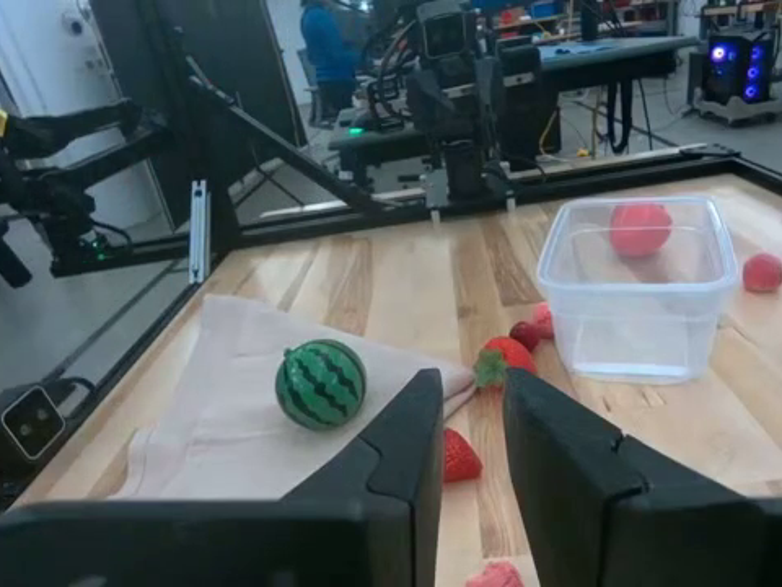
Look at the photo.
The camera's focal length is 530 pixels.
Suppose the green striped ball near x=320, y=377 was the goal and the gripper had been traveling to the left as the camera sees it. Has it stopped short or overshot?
Stopped short

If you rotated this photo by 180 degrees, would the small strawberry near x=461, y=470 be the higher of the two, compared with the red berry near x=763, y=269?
Yes

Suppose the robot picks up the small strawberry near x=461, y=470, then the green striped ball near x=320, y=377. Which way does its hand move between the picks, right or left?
Left

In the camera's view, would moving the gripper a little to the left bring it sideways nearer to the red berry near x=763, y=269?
No

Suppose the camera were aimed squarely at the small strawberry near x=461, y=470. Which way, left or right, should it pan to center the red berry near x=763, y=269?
Right

